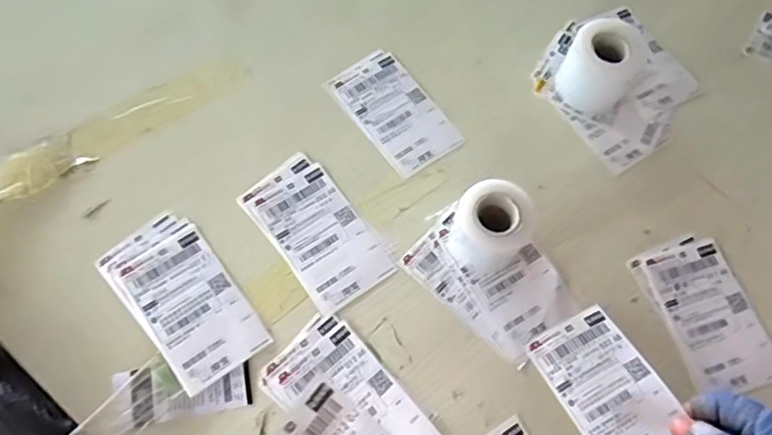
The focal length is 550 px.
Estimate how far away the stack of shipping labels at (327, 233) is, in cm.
50.3
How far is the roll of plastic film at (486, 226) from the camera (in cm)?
47.5
